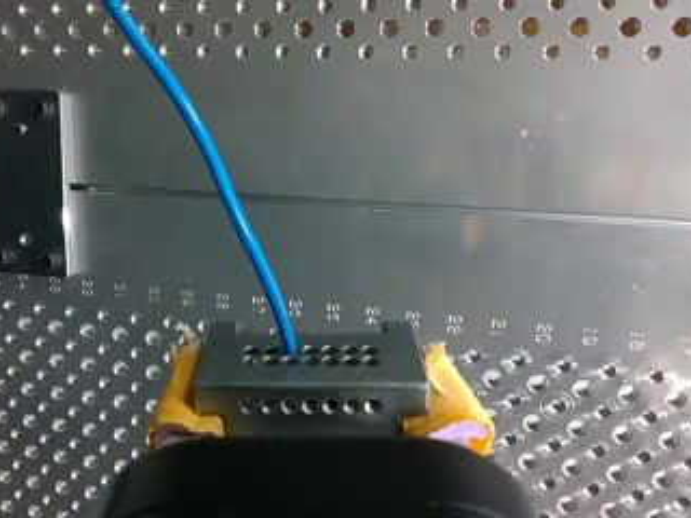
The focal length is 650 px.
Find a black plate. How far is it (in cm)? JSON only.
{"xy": [22, 184], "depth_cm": 35.5}
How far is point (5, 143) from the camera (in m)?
0.352
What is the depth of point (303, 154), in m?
0.317
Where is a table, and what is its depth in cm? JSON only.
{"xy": [527, 268], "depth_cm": 30.1}
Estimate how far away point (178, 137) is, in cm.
33.2
